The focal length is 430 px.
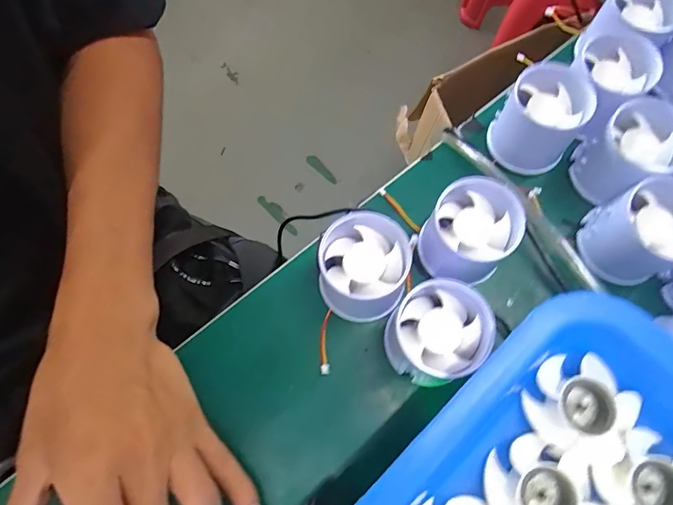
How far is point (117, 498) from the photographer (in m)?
0.201

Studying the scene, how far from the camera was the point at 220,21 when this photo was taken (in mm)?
1831

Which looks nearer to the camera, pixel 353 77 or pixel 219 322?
pixel 219 322

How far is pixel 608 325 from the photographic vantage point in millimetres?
183

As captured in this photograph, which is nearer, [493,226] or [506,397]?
[506,397]

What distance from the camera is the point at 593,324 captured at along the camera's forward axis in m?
0.185

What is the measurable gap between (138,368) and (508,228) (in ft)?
0.749

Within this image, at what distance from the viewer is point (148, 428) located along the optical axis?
0.224 metres

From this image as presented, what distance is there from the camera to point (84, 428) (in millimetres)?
210

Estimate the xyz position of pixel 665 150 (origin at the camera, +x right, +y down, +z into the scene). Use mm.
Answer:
(212, -66, 271)

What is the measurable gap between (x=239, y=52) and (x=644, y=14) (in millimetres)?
1807

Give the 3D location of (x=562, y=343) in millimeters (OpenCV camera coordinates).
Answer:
(101, 41, 190)

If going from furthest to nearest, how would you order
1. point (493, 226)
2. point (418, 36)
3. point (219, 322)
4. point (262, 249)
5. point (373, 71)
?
point (373, 71) > point (418, 36) > point (262, 249) > point (219, 322) > point (493, 226)

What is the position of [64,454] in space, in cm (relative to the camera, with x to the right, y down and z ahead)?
(-12.8, 9.5, 21.0)

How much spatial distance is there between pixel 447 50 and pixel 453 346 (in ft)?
4.918

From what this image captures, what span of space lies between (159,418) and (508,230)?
0.223m

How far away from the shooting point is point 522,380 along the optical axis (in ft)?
0.641

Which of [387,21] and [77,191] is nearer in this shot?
[77,191]

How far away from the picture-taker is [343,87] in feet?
5.908

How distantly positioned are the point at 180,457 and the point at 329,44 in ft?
5.976

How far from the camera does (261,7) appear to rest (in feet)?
5.835

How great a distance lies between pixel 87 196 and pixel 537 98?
0.993 ft

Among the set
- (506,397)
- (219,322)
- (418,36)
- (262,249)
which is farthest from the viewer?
(418,36)
